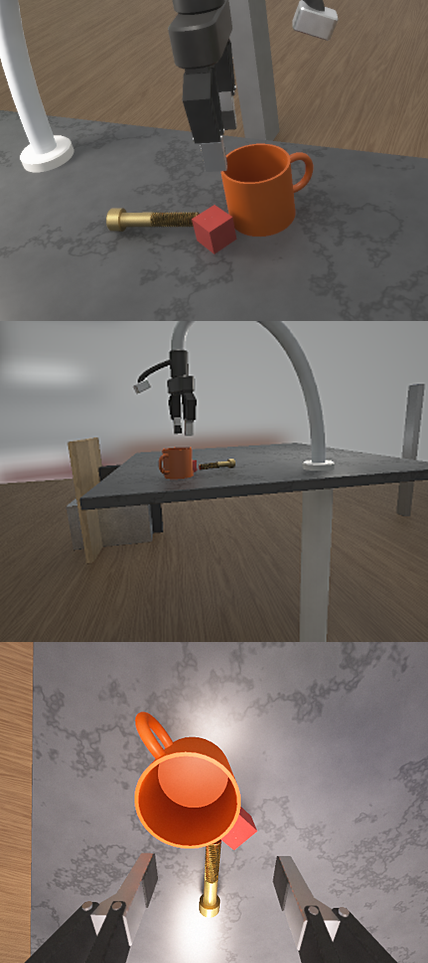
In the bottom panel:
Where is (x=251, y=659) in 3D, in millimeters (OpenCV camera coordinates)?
(37, -137, 208)

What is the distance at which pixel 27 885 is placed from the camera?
1269 millimetres

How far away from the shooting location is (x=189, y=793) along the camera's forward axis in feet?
0.849

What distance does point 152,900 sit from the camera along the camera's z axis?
335mm

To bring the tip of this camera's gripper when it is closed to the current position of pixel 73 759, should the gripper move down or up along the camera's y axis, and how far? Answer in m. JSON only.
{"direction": "up", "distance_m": 0.095}

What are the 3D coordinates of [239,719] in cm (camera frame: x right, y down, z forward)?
(2.7, -8.9, 23.0)

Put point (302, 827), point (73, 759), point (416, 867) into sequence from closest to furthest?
1. point (73, 759)
2. point (302, 827)
3. point (416, 867)

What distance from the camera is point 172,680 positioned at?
21.3 cm

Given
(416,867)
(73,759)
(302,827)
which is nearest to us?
(73,759)

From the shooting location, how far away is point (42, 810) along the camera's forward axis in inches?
10.47

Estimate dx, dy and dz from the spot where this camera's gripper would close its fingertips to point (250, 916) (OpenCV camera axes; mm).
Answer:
(59, 141, 201)

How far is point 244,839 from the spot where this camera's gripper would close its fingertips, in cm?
10.0

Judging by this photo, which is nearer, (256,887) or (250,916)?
(256,887)

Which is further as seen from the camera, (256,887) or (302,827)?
(256,887)

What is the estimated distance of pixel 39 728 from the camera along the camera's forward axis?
227mm

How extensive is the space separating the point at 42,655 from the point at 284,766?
266mm

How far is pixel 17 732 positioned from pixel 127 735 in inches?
40.97

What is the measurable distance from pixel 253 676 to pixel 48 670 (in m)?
0.197

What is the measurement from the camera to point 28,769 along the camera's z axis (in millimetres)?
988

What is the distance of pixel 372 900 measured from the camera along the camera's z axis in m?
0.351

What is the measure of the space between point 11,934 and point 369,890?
206.3 cm

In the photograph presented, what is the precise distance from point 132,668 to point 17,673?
3.269ft

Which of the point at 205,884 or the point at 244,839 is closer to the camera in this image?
the point at 244,839

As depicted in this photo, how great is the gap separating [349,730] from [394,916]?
34.4 centimetres

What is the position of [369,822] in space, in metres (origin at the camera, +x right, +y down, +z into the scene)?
(0.208, 0.026, 0.289)

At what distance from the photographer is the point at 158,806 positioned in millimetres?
226
